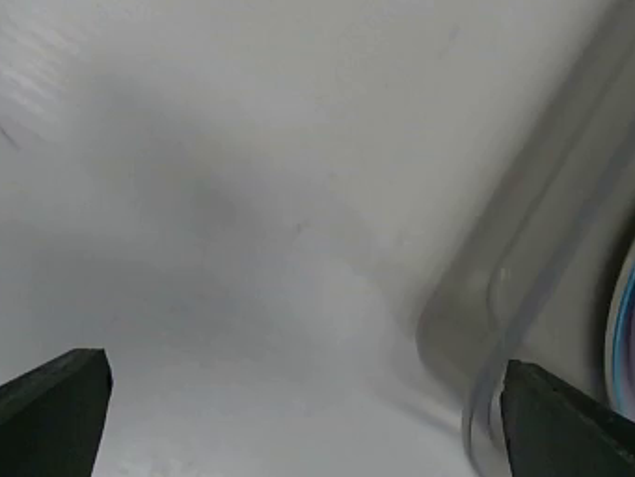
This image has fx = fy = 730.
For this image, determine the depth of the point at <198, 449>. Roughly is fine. around 12 inches
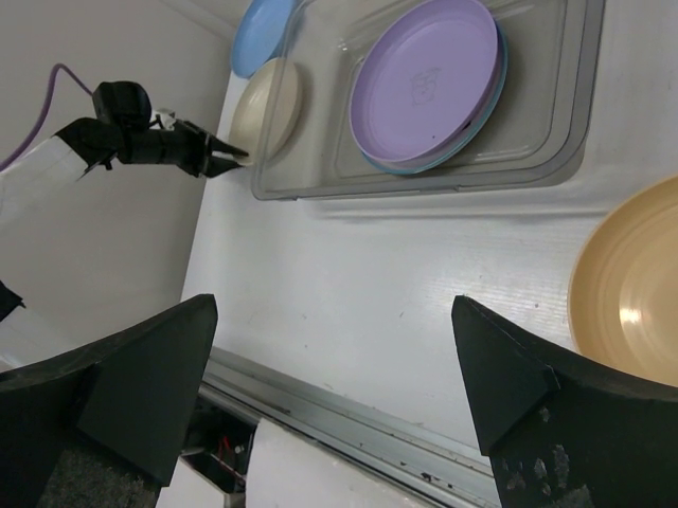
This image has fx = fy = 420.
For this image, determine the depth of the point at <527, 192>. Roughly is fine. around 15 inches
